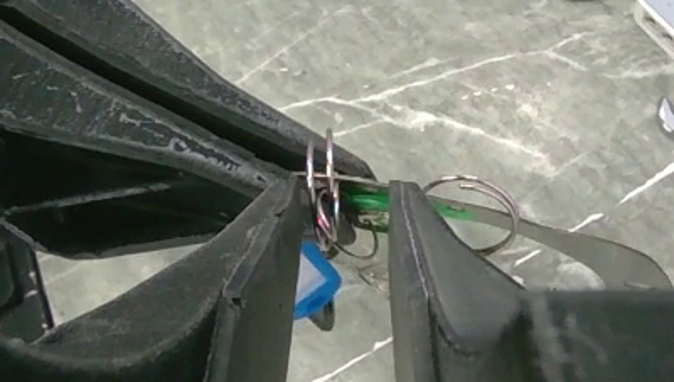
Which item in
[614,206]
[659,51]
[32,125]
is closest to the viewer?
[32,125]

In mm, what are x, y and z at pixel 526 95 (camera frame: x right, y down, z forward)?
(121, -62, 458)

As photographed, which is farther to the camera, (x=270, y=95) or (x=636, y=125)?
(x=270, y=95)

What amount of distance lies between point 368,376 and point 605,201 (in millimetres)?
167

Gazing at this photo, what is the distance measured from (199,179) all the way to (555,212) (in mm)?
310

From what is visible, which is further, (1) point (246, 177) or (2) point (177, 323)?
(1) point (246, 177)

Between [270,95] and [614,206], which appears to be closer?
[614,206]

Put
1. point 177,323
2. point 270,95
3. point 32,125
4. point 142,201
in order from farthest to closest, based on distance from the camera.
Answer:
1. point 270,95
2. point 142,201
3. point 32,125
4. point 177,323

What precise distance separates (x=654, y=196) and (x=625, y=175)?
2.0 cm

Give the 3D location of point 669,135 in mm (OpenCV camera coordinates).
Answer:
(198, -33, 424)

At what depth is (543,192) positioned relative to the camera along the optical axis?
429 millimetres

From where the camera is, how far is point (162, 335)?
0.076 meters

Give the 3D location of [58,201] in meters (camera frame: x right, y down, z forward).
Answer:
(-0.063, 0.002, 0.169)

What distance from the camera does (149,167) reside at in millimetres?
157

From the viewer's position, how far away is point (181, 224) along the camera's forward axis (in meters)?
0.171

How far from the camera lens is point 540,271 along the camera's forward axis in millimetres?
411

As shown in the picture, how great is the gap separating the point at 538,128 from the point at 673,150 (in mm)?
79

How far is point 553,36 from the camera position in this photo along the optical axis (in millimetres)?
471

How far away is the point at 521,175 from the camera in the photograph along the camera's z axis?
0.437 m

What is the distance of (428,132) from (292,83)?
0.345 ft

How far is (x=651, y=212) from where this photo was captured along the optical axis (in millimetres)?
409

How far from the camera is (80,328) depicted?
0.262 feet

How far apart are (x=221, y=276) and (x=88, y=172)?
0.080 metres
